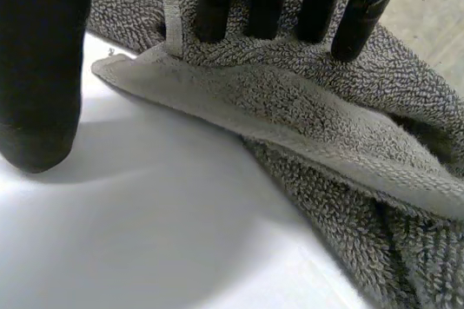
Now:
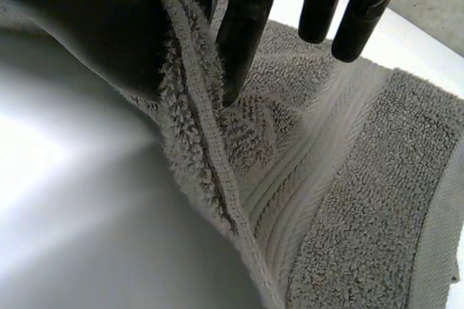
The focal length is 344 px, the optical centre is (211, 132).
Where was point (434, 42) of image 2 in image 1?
out of view
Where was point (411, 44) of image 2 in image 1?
out of view
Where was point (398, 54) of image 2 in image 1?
out of view
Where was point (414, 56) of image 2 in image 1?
out of view
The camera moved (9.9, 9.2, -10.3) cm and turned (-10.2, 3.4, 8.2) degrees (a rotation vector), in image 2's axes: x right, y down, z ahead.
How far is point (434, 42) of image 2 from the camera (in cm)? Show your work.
In image 1: out of view, so can't triangulate
Estimated depth ≈ 54.6 cm
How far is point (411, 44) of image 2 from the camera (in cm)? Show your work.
In image 1: out of view, so can't triangulate
Estimated depth ≈ 48.5 cm
